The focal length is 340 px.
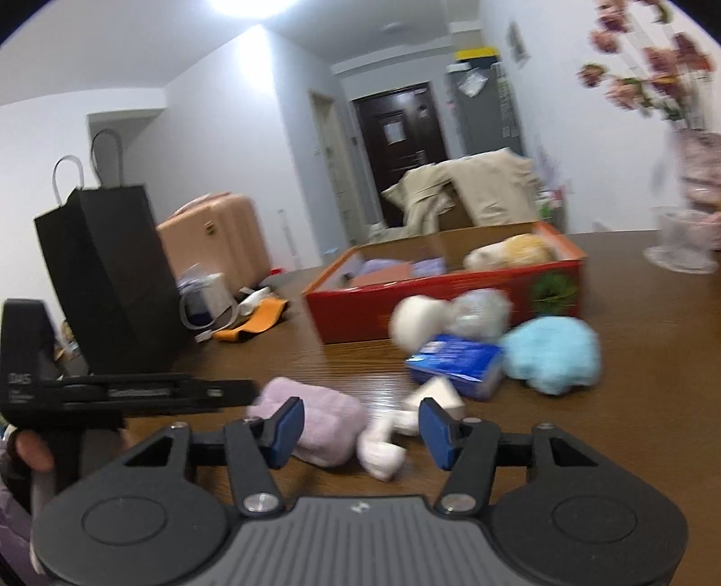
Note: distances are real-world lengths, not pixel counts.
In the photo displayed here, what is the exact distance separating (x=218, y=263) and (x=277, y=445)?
26.69 inches

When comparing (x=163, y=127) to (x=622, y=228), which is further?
(x=163, y=127)

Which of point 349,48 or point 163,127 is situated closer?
point 163,127

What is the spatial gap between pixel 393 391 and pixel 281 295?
44.3cm

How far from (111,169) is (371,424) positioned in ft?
15.81

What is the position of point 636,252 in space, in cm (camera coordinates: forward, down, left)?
(44.5, -13.3, -49.9)

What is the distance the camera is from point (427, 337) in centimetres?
31.9

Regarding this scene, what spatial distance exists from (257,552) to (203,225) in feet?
2.42

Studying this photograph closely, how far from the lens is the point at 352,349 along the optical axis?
40.0cm

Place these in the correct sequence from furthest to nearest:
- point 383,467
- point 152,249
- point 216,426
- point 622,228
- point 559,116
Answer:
point 559,116 → point 622,228 → point 152,249 → point 216,426 → point 383,467

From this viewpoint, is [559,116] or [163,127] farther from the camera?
[163,127]

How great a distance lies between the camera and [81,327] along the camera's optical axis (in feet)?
1.24

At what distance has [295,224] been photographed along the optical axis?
2.91 m

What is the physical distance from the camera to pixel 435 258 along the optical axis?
0.56 meters

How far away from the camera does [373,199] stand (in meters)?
4.67

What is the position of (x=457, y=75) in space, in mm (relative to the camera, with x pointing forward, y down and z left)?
(2277, -2224, -844)

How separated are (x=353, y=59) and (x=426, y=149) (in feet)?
5.60

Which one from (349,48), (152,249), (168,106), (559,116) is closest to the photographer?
(152,249)

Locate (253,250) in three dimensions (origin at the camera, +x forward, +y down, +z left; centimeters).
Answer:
(73.8, -17.4, 25.1)

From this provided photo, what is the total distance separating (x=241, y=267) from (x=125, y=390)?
586 millimetres

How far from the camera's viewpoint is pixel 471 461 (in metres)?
0.07

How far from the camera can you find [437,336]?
320 millimetres

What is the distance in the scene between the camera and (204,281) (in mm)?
645
